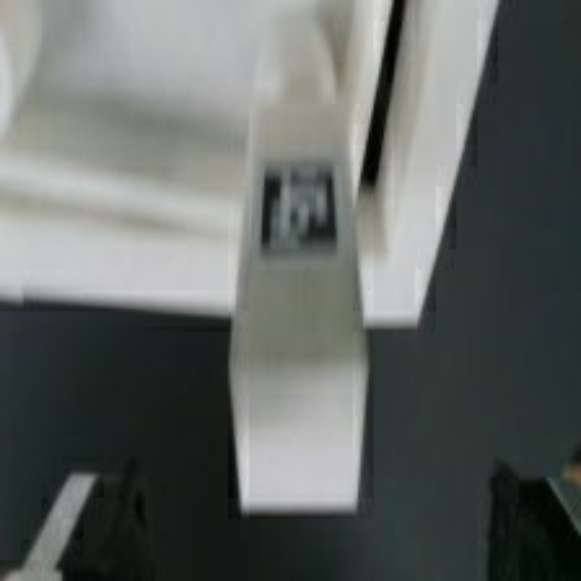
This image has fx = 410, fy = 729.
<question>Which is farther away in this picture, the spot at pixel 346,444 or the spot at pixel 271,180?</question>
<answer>The spot at pixel 271,180.</answer>
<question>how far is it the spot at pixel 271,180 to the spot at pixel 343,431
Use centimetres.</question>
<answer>Around 4.5 centimetres.</answer>
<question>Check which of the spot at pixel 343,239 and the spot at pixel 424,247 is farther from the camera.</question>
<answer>The spot at pixel 424,247.</answer>
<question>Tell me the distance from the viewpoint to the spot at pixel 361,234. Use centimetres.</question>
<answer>Around 17.5 centimetres.</answer>
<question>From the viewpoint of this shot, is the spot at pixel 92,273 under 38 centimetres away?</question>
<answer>Yes.</answer>
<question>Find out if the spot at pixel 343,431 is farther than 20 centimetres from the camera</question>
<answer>No.</answer>
